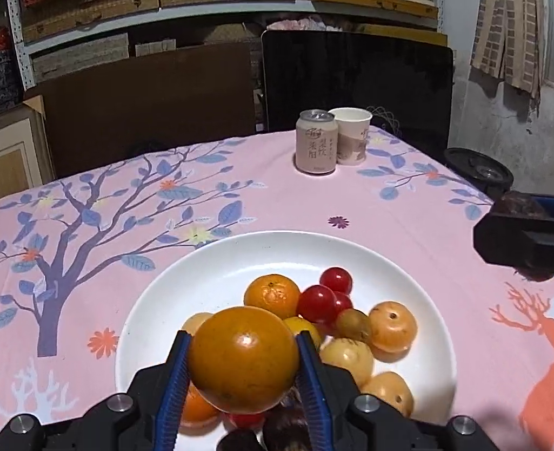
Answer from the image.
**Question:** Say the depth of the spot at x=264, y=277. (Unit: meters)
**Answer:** It's 0.266 meters away.

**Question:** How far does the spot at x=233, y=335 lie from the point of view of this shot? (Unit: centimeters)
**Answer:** About 9.7 centimeters.

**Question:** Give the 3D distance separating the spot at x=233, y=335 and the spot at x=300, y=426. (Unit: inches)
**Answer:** My estimate is 4.5 inches.

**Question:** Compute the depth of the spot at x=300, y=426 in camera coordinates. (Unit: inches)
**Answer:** It's 6.6 inches away.

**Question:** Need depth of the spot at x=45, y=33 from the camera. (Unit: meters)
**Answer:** It's roughly 0.862 meters from the lens.

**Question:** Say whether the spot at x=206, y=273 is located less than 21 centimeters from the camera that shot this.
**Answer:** No

